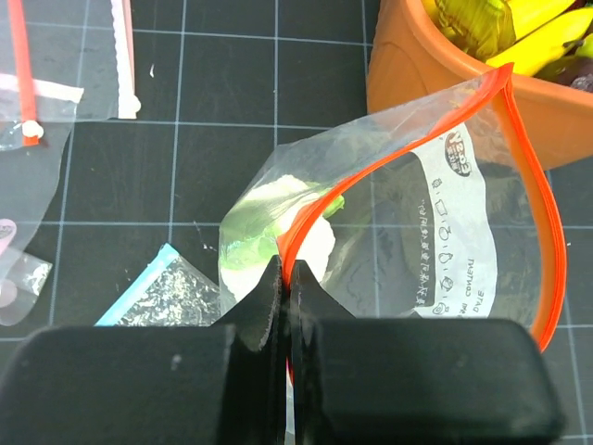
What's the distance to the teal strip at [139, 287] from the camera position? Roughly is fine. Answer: 0.34 meters
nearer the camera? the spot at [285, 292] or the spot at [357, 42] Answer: the spot at [285, 292]
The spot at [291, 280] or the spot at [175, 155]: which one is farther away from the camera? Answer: the spot at [175, 155]
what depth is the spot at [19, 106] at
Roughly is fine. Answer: 0.36 meters
